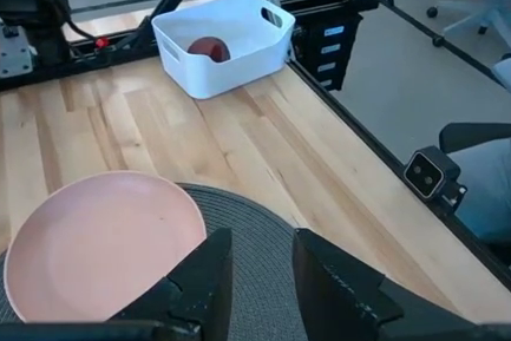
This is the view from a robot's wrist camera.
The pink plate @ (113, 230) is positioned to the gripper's left.
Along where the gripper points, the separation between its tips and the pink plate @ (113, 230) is 11 in.
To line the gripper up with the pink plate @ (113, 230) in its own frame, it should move 5 in left and 6 in down.
